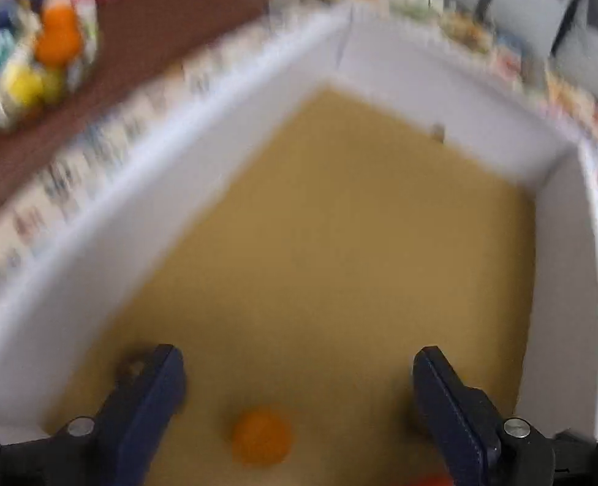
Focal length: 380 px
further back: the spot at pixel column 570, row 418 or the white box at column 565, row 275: The white box at column 565, row 275.
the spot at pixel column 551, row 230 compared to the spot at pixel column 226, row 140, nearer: The spot at pixel column 226, row 140.
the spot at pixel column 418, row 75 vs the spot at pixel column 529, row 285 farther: The spot at pixel column 418, row 75.
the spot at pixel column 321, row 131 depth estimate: 366 millimeters.
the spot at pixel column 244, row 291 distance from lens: 256 millimeters.
